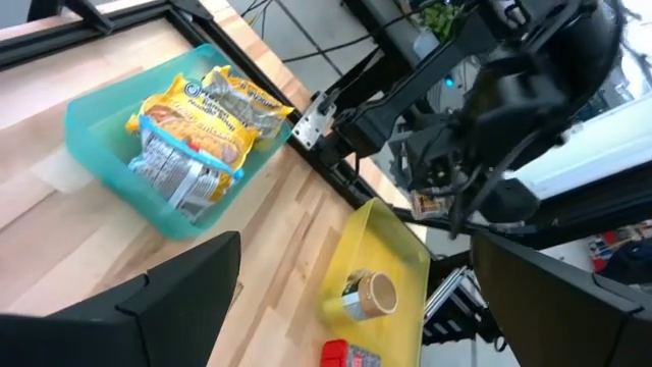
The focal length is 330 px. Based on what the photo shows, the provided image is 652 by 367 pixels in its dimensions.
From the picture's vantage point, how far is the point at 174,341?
69mm

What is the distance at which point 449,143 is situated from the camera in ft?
1.182

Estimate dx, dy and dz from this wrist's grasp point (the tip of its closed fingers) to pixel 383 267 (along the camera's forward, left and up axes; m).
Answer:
(0.558, -0.100, -0.144)

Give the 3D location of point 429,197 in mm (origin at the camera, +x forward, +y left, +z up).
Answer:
(391, -119, -12)

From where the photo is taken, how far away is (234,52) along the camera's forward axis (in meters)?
0.608

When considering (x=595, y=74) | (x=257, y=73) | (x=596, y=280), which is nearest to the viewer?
(x=596, y=280)

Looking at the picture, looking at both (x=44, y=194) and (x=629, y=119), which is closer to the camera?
(x=44, y=194)

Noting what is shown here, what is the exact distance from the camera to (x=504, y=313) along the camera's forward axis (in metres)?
0.090

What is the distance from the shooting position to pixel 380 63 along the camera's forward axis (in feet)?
3.272

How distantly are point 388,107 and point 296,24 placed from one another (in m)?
2.442

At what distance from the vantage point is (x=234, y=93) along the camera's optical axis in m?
0.446

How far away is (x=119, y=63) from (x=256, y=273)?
0.345m

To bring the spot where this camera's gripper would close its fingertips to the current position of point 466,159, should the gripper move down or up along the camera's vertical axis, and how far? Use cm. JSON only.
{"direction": "up", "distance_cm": 4.7}

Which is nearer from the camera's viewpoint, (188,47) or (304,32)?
(188,47)

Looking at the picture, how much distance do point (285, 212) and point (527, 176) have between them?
14.997 feet

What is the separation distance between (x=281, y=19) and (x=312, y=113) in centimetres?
220.2

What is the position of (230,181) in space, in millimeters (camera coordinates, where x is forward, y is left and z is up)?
(360, 107, 5)

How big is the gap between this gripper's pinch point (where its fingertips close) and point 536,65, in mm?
282

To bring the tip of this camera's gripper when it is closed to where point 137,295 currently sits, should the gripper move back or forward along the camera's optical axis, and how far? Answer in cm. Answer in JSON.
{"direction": "back", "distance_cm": 4.6}

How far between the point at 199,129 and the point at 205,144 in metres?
0.021

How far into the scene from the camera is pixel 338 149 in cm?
62.5

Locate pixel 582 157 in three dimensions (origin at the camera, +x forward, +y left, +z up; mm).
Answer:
(3845, -2983, 344)

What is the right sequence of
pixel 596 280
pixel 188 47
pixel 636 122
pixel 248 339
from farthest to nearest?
1. pixel 636 122
2. pixel 188 47
3. pixel 248 339
4. pixel 596 280

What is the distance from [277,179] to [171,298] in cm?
50.4

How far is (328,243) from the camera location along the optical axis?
1.931 ft

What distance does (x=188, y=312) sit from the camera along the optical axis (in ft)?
0.244
